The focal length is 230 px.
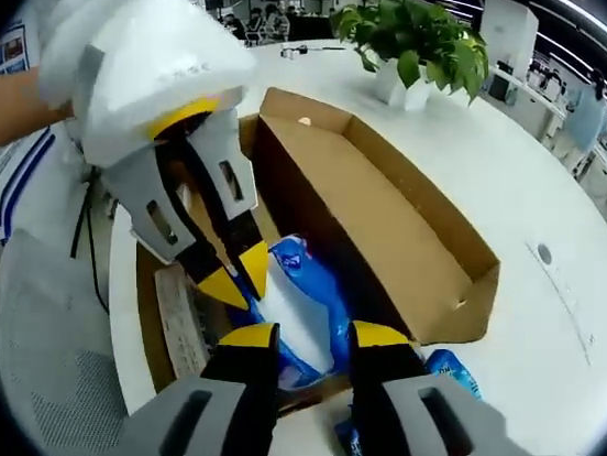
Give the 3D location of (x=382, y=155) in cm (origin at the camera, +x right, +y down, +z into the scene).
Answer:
(10.8, -9.9, 29.6)

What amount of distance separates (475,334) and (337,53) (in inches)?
46.45

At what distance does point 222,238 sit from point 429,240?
19.5 cm

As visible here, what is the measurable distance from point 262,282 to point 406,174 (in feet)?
0.724

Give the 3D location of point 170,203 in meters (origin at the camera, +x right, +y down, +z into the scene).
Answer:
(-0.070, -0.013, 0.108)

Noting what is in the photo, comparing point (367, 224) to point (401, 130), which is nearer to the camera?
point (367, 224)

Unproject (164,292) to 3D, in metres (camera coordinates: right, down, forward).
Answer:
(-0.109, 0.051, 0.154)

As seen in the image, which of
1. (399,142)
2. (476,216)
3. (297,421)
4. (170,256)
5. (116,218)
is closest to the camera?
(170,256)

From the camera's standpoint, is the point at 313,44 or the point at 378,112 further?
the point at 313,44

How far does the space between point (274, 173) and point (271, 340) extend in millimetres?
203

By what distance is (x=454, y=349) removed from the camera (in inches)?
6.76

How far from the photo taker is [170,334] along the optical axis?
135 millimetres

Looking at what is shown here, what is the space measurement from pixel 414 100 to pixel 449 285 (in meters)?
0.465

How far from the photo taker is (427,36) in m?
0.278

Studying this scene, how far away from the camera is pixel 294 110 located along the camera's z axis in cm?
28.7

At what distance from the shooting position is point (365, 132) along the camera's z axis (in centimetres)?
31.4

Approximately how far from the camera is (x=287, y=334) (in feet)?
0.477

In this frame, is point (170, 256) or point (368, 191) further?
point (368, 191)

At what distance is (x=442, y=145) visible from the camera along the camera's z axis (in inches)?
14.70

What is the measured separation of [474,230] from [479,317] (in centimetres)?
13.9

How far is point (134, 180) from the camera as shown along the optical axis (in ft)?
0.294

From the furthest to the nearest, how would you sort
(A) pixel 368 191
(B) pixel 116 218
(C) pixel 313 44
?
(C) pixel 313 44
(B) pixel 116 218
(A) pixel 368 191

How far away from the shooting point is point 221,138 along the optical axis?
0.113 m
